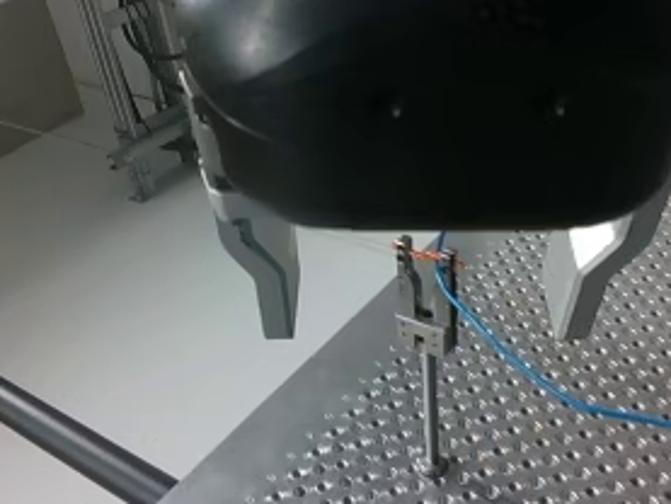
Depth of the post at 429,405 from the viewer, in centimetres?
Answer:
42 cm.
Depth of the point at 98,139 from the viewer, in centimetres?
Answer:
269 cm.
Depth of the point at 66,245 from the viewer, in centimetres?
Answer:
211 cm.
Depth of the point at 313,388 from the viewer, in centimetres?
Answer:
53 cm.
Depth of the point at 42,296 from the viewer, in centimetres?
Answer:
192 cm.
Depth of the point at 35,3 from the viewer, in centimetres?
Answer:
265 cm.
